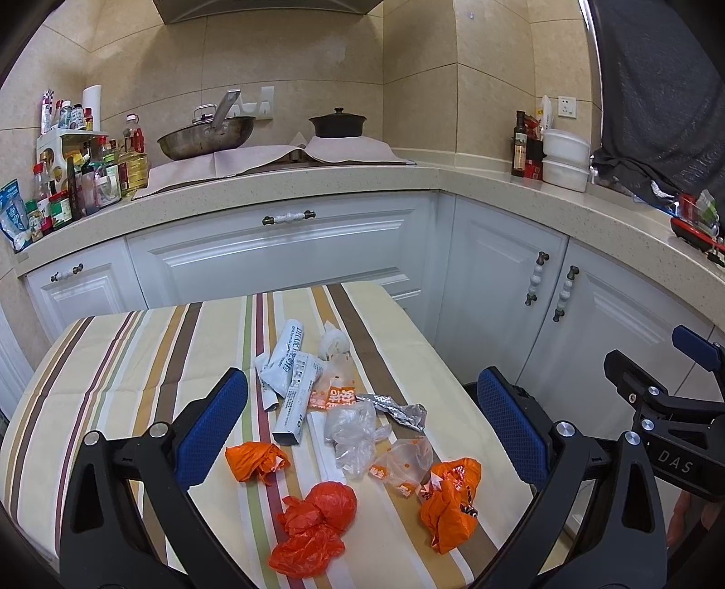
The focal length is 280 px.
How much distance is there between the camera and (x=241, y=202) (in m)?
0.517

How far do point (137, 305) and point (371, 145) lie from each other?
77.7cm

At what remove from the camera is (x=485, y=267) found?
0.642 metres

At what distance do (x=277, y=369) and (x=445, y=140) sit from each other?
0.840 metres

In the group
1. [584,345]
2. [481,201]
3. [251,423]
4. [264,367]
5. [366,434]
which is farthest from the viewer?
[481,201]

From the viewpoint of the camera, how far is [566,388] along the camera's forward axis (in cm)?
45.7

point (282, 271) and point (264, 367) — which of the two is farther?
point (282, 271)

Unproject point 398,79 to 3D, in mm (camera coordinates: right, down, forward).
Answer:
(141, -879, 903)

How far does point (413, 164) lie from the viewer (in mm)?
678

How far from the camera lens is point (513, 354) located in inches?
23.54

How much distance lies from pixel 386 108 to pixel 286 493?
1.315 meters

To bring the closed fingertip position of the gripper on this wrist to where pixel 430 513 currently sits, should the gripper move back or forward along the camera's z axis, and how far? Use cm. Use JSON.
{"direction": "forward", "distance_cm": 3.2}

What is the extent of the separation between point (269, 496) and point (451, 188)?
71.8 cm

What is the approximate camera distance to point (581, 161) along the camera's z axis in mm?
620

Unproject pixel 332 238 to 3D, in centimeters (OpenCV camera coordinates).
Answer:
(-7.6, -13.0, 66.4)

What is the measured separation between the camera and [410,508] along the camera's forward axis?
7.55 inches

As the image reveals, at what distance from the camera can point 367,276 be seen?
0.764 metres

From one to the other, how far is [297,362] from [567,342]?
1.666ft

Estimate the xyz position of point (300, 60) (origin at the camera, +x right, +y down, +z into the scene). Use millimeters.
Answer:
(-257, -942, 822)

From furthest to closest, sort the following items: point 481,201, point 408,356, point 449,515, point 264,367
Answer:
point 481,201
point 408,356
point 264,367
point 449,515

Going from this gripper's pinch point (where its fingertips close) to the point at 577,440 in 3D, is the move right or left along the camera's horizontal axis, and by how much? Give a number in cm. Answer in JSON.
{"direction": "right", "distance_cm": 6.4}

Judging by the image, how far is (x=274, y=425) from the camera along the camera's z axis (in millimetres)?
248

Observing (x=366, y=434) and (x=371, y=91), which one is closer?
(x=366, y=434)

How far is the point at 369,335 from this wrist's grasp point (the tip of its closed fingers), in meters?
0.289

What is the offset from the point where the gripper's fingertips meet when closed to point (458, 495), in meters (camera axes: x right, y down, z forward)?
(0.073, 0.120, 0.032)

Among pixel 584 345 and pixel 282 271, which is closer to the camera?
pixel 584 345

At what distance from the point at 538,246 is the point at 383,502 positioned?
0.521 m
